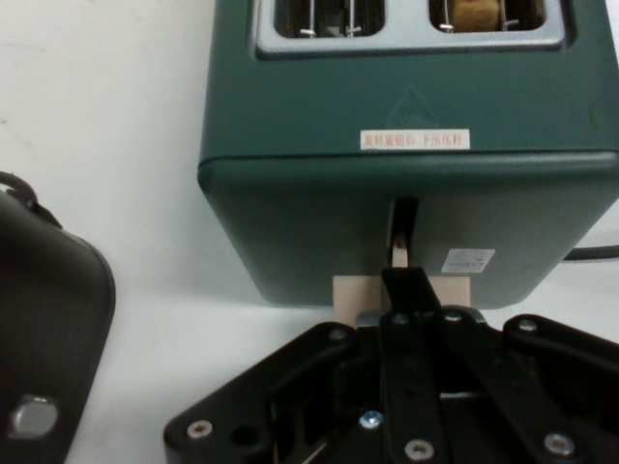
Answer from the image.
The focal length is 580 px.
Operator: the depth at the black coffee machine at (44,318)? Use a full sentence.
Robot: The black coffee machine at (44,318) lies at roughly 0.257 m from the camera.
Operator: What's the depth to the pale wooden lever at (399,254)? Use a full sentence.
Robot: The distance from the camera to the pale wooden lever at (399,254) is 0.205 m.
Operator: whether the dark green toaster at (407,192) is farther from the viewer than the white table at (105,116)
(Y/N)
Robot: N
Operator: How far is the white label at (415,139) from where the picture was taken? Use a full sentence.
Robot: The range from the camera to the white label at (415,139) is 0.164 m.
